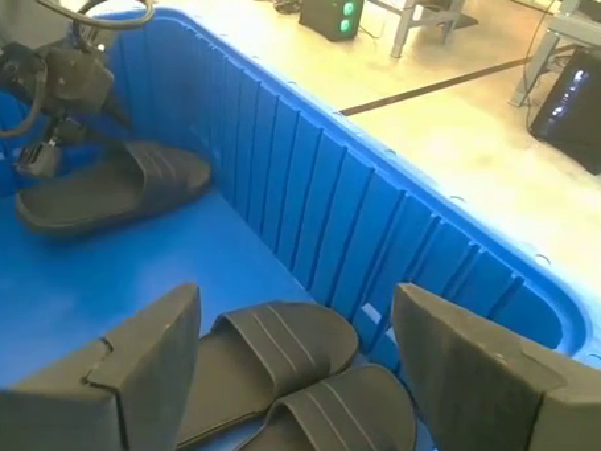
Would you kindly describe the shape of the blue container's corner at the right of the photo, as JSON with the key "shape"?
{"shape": "rounded"}
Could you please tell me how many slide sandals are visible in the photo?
Three sandals
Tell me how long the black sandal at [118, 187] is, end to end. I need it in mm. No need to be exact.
236
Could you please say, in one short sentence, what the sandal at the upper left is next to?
It is next to a dark robotic device with cables.
